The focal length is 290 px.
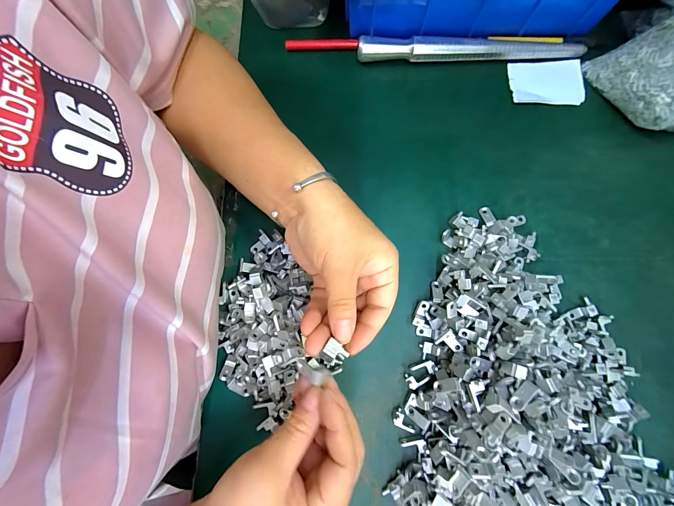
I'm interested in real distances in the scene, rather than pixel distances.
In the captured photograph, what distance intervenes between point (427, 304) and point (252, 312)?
0.163 meters

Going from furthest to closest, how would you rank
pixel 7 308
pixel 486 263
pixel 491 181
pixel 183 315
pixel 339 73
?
pixel 339 73 → pixel 491 181 → pixel 486 263 → pixel 183 315 → pixel 7 308

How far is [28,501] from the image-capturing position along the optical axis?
0.137 metres

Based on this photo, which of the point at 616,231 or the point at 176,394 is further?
the point at 616,231

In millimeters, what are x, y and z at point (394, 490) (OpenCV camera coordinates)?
(50, 203, 252)

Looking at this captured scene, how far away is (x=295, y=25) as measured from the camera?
35.0 centimetres

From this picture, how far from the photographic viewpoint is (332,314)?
20.1cm

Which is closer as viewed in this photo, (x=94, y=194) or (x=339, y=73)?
(x=94, y=194)

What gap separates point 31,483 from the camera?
0.139 m

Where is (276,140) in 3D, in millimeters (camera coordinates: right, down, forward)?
(-46, -84, 221)

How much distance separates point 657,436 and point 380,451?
9.67 inches

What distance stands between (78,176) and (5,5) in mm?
68

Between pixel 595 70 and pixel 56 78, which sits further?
pixel 595 70

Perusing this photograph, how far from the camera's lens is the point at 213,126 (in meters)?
0.228

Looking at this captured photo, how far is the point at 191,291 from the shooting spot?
0.213 metres

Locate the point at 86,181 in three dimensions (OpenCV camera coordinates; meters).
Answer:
(-0.125, -0.036, 0.147)

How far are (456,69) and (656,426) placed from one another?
1.307 ft

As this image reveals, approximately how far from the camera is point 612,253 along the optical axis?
0.289 metres

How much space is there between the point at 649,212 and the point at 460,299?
0.229 m

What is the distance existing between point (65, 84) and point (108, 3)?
0.062 m

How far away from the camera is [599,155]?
0.312 meters

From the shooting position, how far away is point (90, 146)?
0.146 meters

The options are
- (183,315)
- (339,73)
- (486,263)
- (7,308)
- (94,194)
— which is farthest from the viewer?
(339,73)
